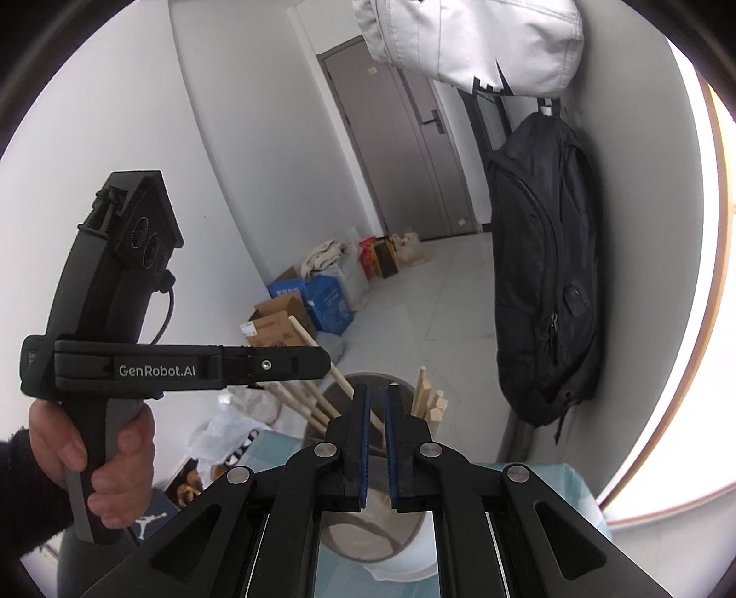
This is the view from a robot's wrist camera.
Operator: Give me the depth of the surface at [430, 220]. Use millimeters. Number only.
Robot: 2309
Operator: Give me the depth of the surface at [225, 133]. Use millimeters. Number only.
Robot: 1100
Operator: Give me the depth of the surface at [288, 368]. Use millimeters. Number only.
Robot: 141
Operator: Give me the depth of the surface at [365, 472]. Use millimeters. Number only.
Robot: 74
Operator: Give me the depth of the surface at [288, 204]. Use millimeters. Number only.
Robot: 1554
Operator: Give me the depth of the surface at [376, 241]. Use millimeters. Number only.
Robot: 1882
